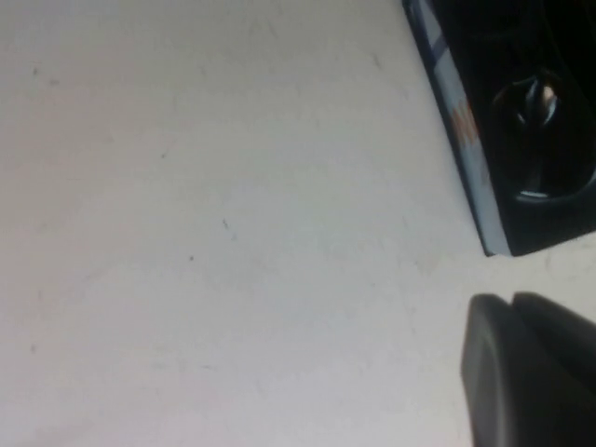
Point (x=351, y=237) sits 271 millimetres from the camera.
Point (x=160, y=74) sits 279 millimetres from the camera.
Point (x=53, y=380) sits 280 millimetres from the camera.
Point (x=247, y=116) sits 277 millimetres from the camera.
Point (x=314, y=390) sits 272 millimetres from the camera.
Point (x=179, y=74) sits 278 millimetres from the camera.
